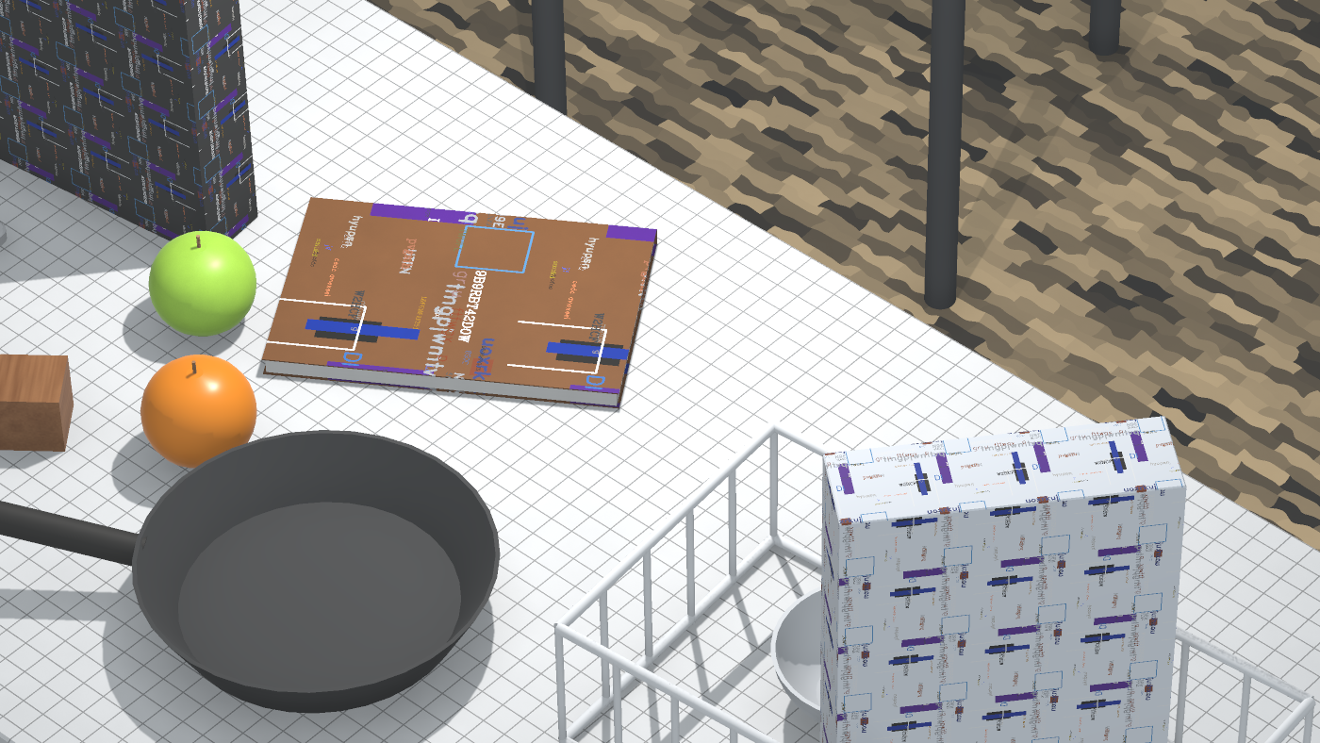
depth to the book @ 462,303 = 3.73 m.
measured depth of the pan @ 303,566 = 3.56 m.
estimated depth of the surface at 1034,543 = 3.19 m.
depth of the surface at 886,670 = 3.24 m.
